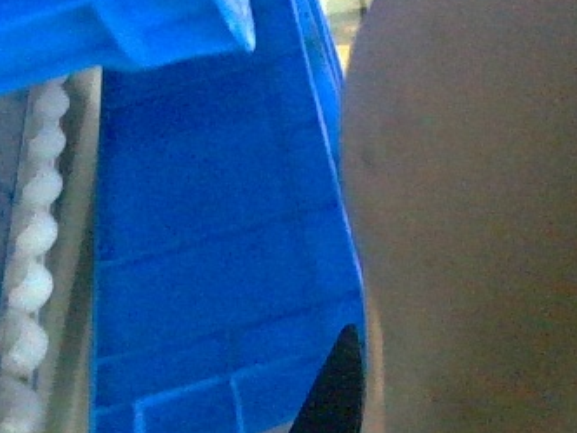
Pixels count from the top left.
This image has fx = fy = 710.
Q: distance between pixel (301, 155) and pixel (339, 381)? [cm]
approximately 31.1 cm
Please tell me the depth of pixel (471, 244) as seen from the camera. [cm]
approximately 5.8 cm
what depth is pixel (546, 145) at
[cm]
approximately 5.2 cm
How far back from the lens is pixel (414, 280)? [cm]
approximately 6.3 cm
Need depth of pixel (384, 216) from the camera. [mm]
approximately 64 mm
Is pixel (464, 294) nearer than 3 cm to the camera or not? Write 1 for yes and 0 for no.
0
